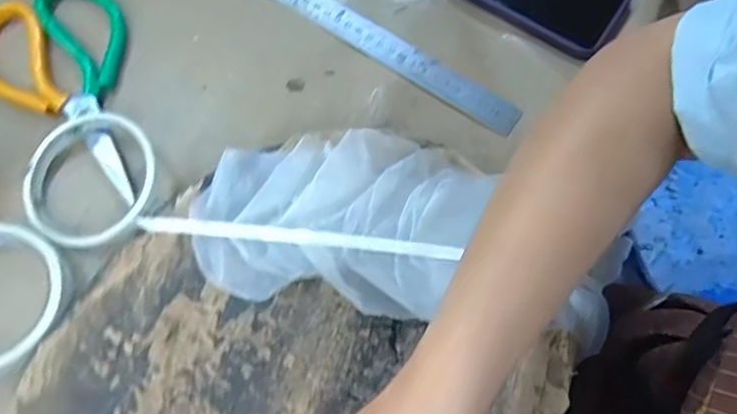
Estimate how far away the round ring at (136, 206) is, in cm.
37.9
